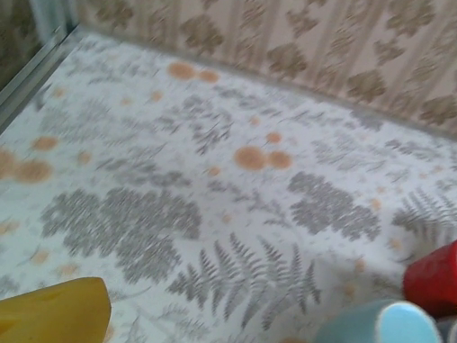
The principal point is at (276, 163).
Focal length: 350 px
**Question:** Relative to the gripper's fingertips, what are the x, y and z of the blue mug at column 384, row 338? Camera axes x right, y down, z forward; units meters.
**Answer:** (0.079, 0.096, 0.165)

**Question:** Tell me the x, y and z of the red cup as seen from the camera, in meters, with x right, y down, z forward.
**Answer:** (0.164, 0.122, 0.366)

